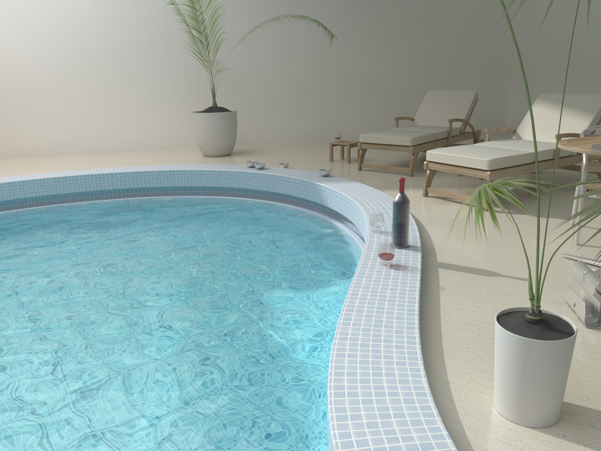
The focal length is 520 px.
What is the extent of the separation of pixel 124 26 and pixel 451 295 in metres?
7.11

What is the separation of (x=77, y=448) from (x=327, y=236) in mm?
2895

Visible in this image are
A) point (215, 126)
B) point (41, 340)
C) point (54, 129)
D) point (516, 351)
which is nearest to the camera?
point (516, 351)

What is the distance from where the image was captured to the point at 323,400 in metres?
2.30

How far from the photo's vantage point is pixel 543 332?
1.65 metres

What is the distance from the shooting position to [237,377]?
2493 mm

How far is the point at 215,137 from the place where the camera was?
24.4 feet

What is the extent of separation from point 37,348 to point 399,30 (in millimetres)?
7789

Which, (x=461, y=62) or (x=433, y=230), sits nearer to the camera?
(x=433, y=230)

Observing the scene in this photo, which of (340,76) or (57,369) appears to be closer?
(57,369)

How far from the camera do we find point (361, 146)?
615 cm

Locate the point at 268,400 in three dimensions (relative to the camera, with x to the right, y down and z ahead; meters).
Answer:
(-0.14, 0.78, 2.31)

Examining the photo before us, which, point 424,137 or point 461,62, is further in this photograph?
point 461,62

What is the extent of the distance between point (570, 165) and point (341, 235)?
2.69 meters

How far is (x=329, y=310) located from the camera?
3176 millimetres

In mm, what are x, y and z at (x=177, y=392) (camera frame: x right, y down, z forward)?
(-565, 767, 2391)

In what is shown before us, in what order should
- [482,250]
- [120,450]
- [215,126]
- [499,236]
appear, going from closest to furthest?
[120,450], [482,250], [499,236], [215,126]

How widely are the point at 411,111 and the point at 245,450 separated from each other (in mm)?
8044

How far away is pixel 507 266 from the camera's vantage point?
10.1 ft

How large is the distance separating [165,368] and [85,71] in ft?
22.1

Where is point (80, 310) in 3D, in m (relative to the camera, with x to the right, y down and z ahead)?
(-1.38, 0.53, 3.28)

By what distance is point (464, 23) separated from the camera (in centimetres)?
896

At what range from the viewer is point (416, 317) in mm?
2309
